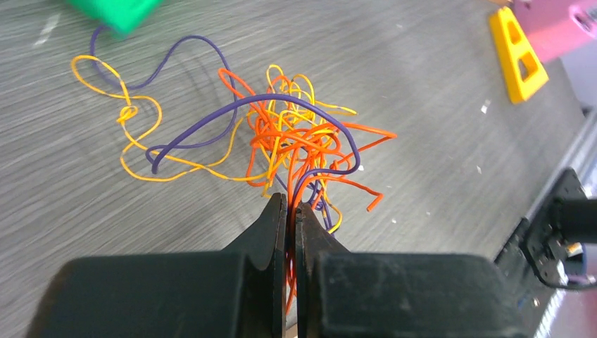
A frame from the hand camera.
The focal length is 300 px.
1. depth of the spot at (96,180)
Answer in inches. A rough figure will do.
7 inches
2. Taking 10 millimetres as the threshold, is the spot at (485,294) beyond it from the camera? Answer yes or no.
yes
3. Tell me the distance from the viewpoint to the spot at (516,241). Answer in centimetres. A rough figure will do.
39 centimetres
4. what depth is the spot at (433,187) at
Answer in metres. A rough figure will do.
0.32 metres
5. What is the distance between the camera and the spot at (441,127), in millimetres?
342 millimetres
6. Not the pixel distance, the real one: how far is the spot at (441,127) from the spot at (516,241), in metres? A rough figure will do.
0.19 metres
